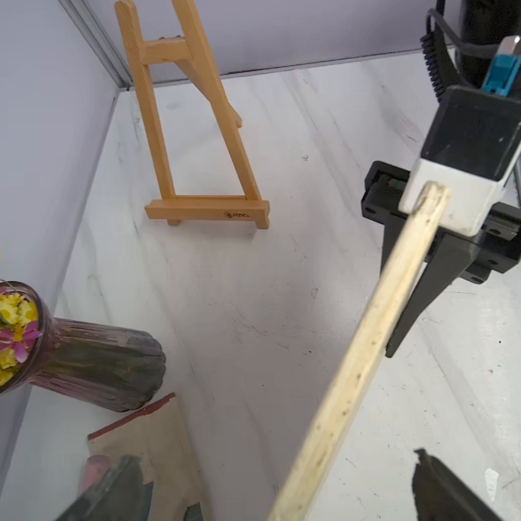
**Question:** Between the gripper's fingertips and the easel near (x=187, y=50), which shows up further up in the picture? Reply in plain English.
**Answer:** The easel near (x=187, y=50) is further up in the picture.

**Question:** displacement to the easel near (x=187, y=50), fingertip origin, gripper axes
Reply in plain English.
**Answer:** The arm brings its fingertips to the easel near (x=187, y=50) by translating the gripper 4.2 in to the left, 5.7 in up and 15.1 in forward.

